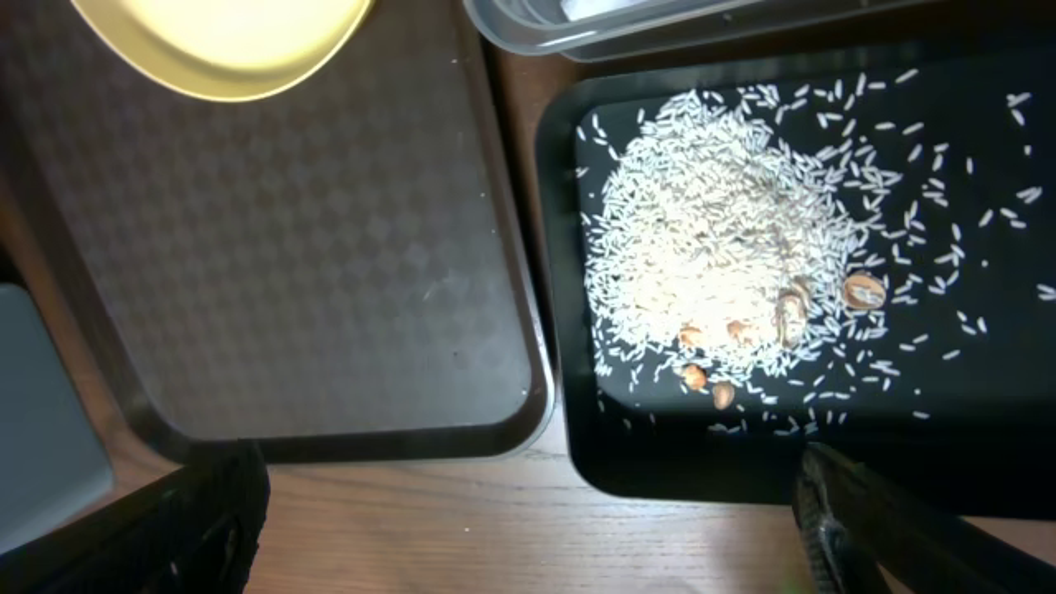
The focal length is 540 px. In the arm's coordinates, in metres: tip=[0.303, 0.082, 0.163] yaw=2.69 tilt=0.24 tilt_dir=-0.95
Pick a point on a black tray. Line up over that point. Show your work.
Black tray: at (276, 233)
Spot straight below the gripper: (602, 258)
Error right in the image ~ -0.178 m
Error up in the image ~ 0.003 m
Image right, in the arm's axes = (cos(yaw), sin(yaw)) = (cos(2.69), sin(2.69)) = (-0.900, 0.436)
Image up, in the arm's axes = (-sin(yaw), cos(yaw)) = (-0.436, -0.900)
Move = error right * image right + error up * image up = -0.178 * (-0.900, 0.436) + 0.003 * (-0.436, -0.900) = (0.159, -0.080) m
Target = tip + move = (0.303, 0.082) + (0.159, -0.080) = (0.462, 0.002) m
Length of the move = sqrt(0.159**2 + (-0.080)**2) = 0.178 m
Lined up already (within 0.02 m)? 0.178 >= 0.02, so no
